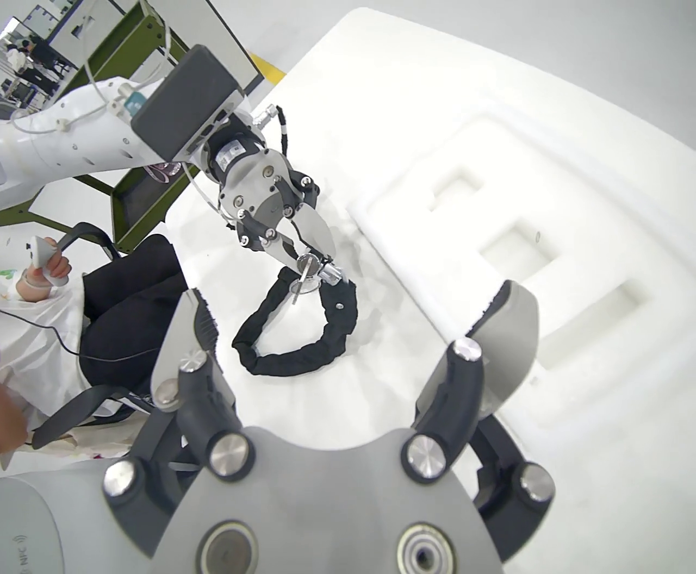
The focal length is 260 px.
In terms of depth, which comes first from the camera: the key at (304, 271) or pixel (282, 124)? The key at (304, 271) is in front.
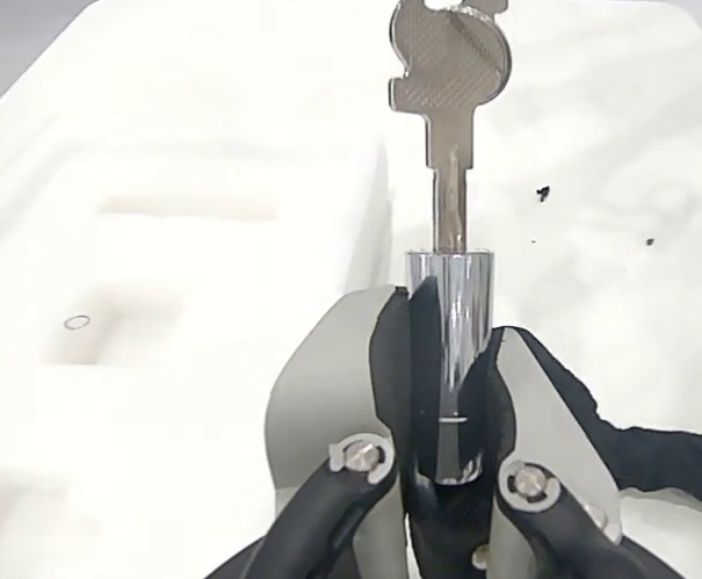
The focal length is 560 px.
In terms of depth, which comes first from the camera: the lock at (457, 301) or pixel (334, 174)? The lock at (457, 301) is in front.
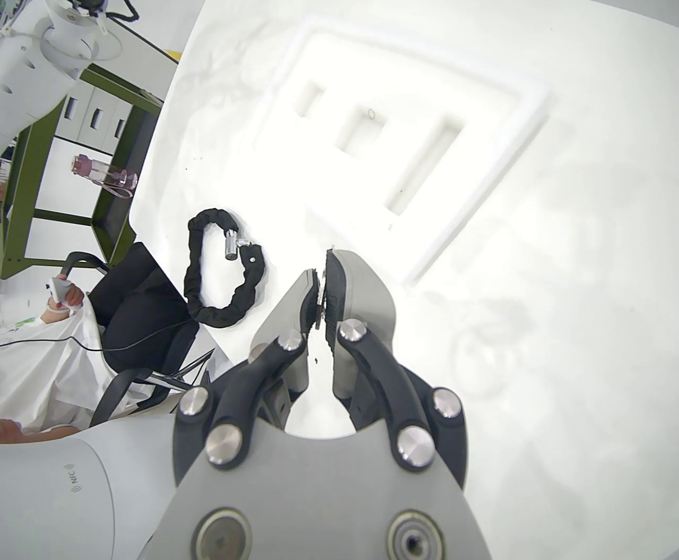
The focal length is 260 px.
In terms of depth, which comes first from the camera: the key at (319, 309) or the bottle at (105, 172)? The key is in front.
